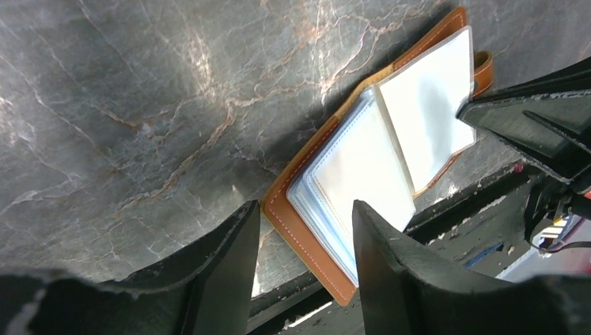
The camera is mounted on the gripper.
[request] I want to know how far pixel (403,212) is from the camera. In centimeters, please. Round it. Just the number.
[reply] 21
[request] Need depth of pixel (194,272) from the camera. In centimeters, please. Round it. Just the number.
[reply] 8
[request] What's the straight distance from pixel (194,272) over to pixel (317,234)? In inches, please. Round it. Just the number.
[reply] 4
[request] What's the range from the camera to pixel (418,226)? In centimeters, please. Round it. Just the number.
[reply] 27
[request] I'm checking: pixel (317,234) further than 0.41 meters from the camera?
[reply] No.
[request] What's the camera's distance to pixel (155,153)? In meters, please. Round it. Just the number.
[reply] 0.14
